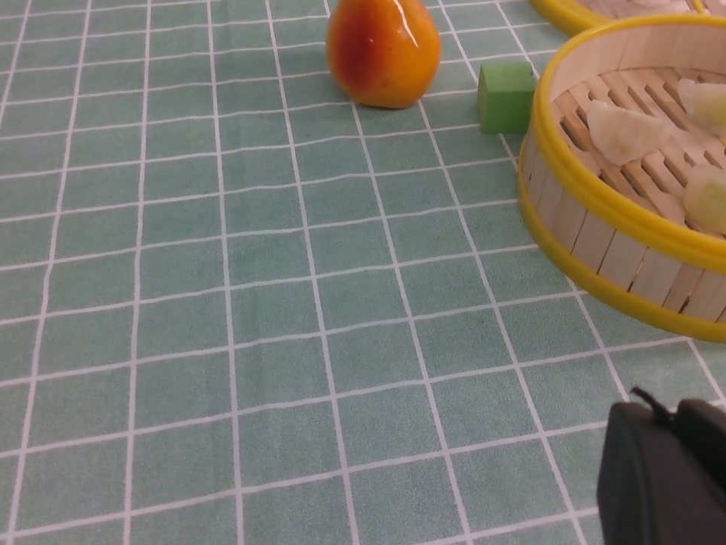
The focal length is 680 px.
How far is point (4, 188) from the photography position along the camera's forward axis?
1.468 feet

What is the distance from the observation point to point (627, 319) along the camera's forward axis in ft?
1.207

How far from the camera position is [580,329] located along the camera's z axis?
0.365m

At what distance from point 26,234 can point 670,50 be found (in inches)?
17.19

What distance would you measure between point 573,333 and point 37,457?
0.272 meters

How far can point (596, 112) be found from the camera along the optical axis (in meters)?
0.424

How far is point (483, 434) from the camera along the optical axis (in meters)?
0.326

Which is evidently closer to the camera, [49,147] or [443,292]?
[443,292]

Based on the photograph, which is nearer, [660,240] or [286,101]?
[660,240]

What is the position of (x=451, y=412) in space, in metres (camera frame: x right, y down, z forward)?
(0.043, 0.069, 0.333)

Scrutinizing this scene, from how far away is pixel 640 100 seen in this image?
17.84 inches

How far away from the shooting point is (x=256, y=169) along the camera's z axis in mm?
455

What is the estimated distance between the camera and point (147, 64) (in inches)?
21.17

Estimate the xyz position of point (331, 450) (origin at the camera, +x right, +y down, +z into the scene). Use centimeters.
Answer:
(-1.5, 8.4, 32.2)

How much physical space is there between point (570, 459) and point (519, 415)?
0.101 feet

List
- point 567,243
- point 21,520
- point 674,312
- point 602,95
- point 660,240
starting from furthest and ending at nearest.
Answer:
point 602,95
point 567,243
point 674,312
point 660,240
point 21,520

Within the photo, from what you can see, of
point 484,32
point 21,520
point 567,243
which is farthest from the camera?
point 484,32

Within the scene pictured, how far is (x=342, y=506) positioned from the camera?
0.999 feet

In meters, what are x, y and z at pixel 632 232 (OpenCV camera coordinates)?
(0.135, -0.020, 0.338)

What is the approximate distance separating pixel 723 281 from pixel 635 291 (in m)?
0.044

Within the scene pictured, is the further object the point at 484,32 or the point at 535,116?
the point at 484,32

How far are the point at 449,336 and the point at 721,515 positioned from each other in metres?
0.281

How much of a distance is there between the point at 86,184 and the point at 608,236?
0.321 metres
